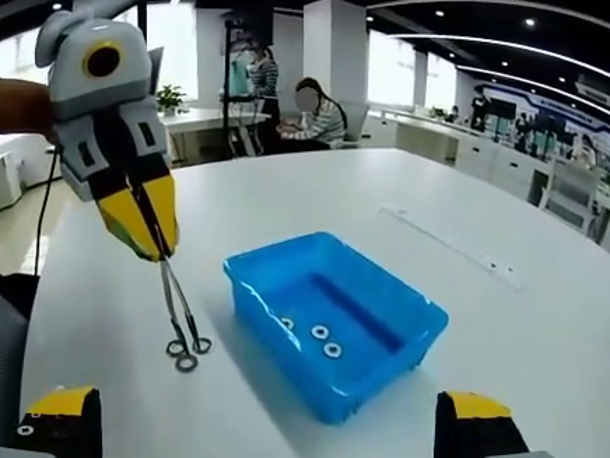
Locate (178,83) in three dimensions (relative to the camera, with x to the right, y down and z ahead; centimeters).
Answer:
(-172.6, -214.8, 360.8)

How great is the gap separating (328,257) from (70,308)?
296 mm

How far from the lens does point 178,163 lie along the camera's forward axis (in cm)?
303.6

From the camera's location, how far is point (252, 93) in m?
1.822

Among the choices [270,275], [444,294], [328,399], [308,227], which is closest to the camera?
[328,399]

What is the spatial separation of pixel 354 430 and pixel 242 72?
6.629 feet

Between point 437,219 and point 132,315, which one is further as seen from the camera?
point 437,219

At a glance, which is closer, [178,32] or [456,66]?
[178,32]

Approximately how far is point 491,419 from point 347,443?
130 millimetres

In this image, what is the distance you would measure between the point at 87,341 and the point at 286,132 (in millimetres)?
2315

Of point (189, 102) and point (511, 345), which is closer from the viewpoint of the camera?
point (511, 345)

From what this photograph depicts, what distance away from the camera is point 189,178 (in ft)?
2.157

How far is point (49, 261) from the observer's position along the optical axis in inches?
12.48

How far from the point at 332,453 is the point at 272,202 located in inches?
17.15

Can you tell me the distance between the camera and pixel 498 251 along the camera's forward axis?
43.8 cm

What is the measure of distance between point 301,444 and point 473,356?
185 millimetres

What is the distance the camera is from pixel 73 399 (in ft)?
0.216

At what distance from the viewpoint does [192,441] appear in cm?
14.9

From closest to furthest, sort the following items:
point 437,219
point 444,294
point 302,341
point 302,341 < point 444,294 < point 437,219

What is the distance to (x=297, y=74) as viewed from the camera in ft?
14.120

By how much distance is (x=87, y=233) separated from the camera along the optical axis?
396mm

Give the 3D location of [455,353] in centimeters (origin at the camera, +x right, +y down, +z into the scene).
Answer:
(14.7, 11.3, 23.9)

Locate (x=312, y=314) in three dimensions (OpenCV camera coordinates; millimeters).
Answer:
(8, 81, 275)
